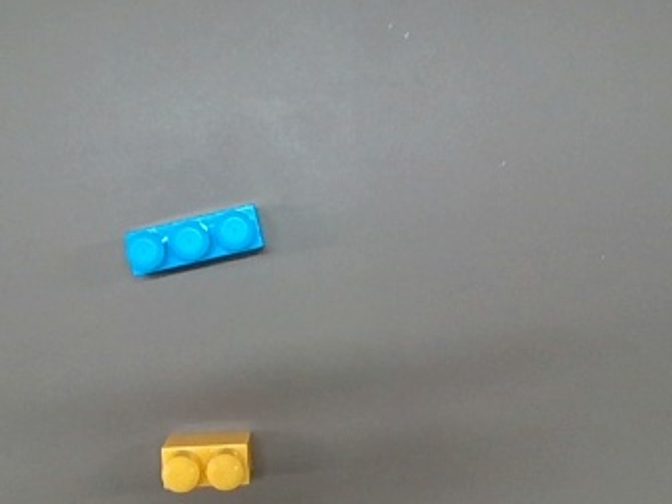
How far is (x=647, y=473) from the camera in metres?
0.606

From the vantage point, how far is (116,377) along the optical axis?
57.8cm

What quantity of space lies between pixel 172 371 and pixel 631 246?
0.361 metres

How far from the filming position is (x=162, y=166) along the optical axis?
1.881ft

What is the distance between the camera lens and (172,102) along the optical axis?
1.875 feet

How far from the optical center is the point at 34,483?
57.7 cm

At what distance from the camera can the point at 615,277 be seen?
59.8 cm

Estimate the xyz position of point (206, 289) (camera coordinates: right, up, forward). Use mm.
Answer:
(-98, -29, 579)

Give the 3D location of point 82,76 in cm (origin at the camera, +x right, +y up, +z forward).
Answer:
(-18.7, 12.9, 56.6)

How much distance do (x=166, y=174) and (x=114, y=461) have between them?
22.4 centimetres

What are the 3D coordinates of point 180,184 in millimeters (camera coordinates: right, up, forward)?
(-117, 50, 575)

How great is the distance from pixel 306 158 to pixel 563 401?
271 mm

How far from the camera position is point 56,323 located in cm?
57.3

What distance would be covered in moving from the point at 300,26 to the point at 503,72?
0.154 metres

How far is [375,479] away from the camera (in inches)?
23.35

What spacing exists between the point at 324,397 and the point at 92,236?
0.213m

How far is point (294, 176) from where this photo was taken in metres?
0.580

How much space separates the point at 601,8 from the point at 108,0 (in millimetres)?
362
